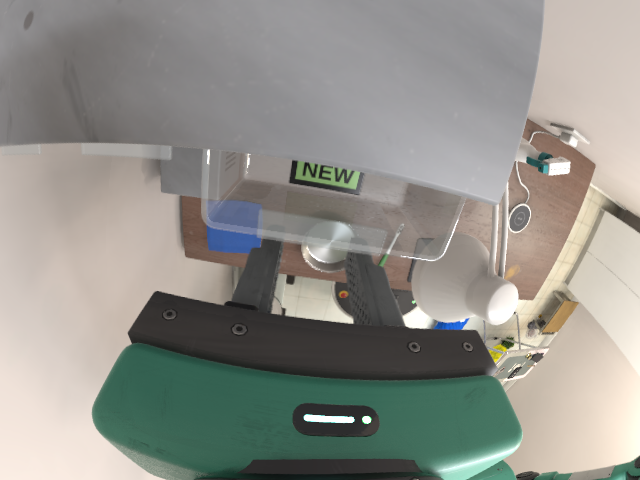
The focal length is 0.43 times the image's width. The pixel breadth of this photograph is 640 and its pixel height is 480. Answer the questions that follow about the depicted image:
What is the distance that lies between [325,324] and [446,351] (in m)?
0.039

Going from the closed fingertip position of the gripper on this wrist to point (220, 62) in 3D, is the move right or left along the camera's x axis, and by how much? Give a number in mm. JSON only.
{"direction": "left", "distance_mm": 28}

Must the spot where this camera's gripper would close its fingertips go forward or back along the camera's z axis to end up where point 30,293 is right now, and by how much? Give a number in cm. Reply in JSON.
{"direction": "forward", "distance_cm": 3.4}

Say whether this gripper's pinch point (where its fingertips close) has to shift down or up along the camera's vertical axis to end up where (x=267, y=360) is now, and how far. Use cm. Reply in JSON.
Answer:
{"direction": "down", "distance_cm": 2.6}

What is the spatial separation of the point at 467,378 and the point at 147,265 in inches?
25.73

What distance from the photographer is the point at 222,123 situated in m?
0.077

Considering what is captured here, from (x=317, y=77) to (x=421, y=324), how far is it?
7.058 ft

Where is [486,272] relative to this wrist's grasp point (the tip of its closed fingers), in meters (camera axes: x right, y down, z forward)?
(0.204, 0.036, 0.121)

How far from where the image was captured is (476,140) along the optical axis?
0.080 m

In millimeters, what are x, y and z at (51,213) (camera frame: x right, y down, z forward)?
(-355, -35, 233)

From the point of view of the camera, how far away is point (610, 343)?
134.2 centimetres

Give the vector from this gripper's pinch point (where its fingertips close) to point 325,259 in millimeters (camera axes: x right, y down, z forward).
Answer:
(17, 49, 562)

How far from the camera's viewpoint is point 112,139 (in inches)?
3.00

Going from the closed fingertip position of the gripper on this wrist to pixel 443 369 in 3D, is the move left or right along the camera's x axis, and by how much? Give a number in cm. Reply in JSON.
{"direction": "right", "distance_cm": 3.8}

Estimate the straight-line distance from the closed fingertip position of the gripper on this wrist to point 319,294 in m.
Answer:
1.645

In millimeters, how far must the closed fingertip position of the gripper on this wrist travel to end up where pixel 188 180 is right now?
405

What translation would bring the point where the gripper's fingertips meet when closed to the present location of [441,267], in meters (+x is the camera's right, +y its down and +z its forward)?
(0.157, 0.032, 0.158)

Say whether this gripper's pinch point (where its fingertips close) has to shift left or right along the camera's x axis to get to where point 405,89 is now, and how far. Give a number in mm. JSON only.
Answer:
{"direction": "right", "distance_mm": 29}

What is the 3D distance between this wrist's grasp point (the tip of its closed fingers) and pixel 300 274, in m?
0.609

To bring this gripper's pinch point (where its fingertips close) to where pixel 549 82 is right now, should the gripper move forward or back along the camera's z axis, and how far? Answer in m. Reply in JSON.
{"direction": "forward", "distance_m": 0.080}
